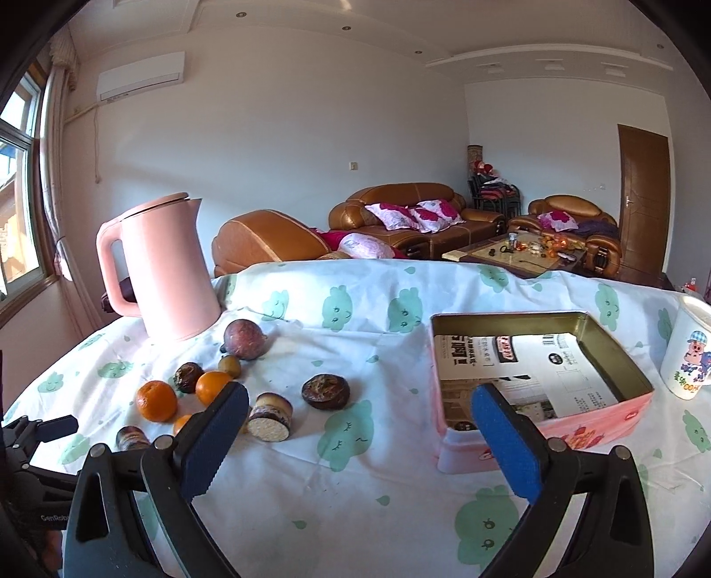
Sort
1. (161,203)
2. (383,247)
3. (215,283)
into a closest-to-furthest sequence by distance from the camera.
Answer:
1. (161,203)
2. (215,283)
3. (383,247)

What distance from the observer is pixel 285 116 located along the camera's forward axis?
2055mm

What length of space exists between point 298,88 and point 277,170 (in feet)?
3.043

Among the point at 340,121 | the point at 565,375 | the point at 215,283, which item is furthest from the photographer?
the point at 340,121

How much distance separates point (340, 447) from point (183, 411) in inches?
6.59

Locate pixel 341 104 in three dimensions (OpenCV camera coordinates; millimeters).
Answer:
(-178, -2166, 2347)

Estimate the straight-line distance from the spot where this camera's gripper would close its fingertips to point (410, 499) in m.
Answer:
0.094

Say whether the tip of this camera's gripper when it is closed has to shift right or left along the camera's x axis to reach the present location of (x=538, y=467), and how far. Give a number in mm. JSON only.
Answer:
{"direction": "right", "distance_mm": 48}

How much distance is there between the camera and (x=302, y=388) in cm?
23.7

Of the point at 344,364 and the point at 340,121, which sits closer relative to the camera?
the point at 344,364

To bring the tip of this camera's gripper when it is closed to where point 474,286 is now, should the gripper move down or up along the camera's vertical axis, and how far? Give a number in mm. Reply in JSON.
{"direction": "up", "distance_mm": 60}

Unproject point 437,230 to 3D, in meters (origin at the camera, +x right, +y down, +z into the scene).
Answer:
(0.771, -0.744, 2.534)

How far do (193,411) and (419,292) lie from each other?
0.292 m

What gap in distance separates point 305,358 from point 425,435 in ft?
0.524

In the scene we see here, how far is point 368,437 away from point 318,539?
0.090 m

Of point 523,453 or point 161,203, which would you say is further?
point 161,203

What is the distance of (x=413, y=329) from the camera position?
316mm

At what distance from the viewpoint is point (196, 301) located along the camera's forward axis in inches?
14.37

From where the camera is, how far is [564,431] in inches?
5.03

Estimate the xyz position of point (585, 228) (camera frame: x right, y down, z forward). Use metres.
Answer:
(2.758, -0.943, 2.359)

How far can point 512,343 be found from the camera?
0.268 meters

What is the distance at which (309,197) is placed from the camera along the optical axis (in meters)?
2.505

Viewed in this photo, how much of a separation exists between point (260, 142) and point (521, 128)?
3.811 m

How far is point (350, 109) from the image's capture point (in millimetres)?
2421

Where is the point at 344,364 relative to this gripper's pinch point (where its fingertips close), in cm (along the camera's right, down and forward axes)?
(-1.6, 2.5, 15.2)

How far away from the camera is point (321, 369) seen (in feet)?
0.917
